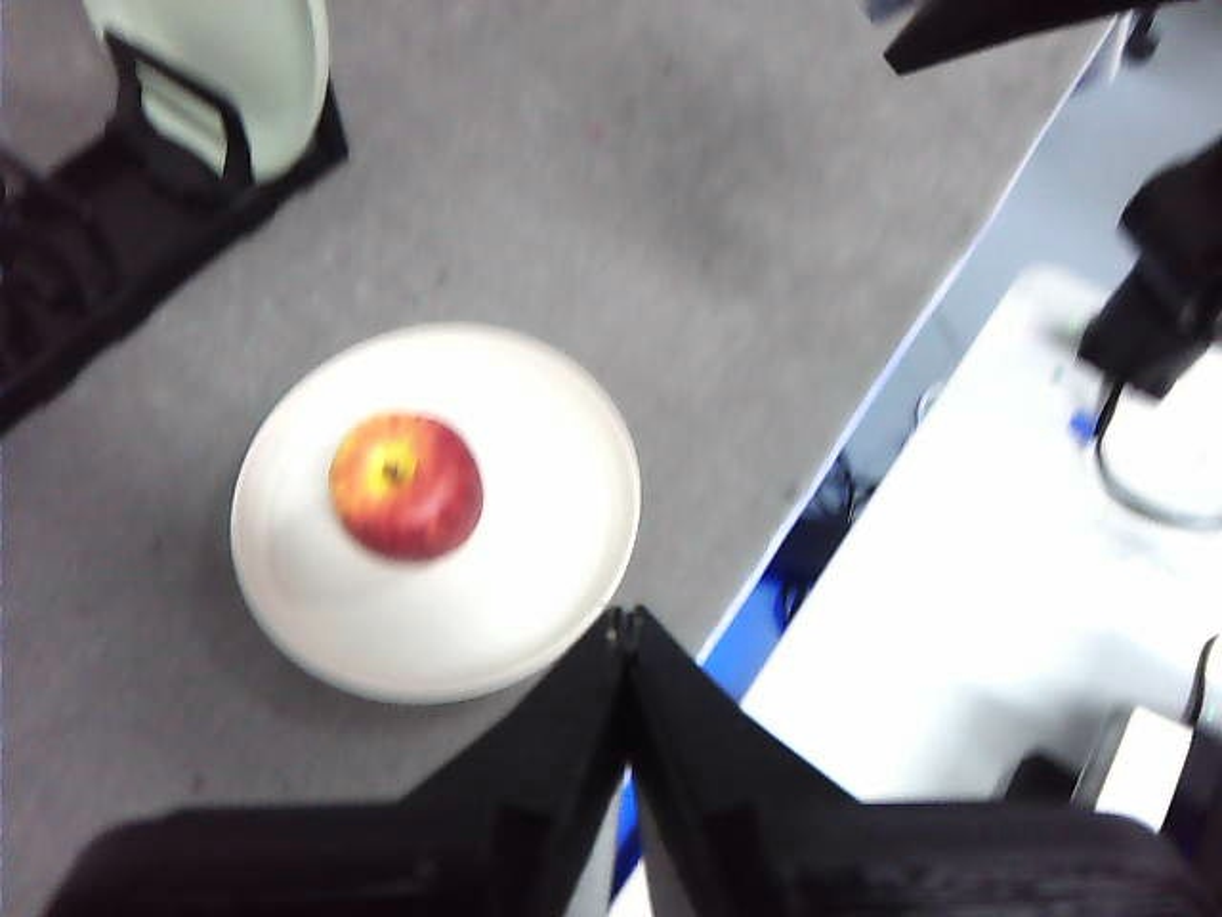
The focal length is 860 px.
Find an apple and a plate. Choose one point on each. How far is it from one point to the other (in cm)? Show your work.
Apple: at (405, 482), depth: about 40.3 cm
Plate: at (455, 625), depth: about 42.7 cm
Offset across the image: about 7.4 cm
Depth offset = 42.7 - 40.3 = 2.4 cm
Total distance = sqrt(offset across the image^2 + depth offset^2) = sqrt(7.4^2 + 2.4^2) = 7.8 cm
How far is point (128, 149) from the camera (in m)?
0.54
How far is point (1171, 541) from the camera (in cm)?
49.1
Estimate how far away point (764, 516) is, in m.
0.47
